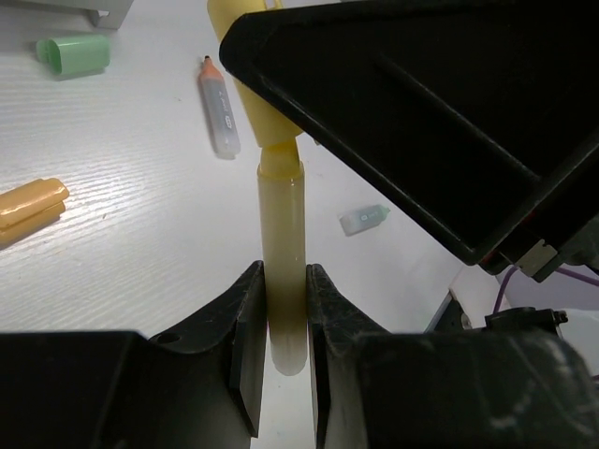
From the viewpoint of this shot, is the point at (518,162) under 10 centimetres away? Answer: yes
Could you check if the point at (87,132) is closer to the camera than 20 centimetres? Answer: no
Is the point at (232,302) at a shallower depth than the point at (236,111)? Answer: yes
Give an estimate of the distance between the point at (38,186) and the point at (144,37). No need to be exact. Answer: 18 centimetres
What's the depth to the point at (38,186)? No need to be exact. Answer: 21 centimetres
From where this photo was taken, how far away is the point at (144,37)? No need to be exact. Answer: 32 centimetres
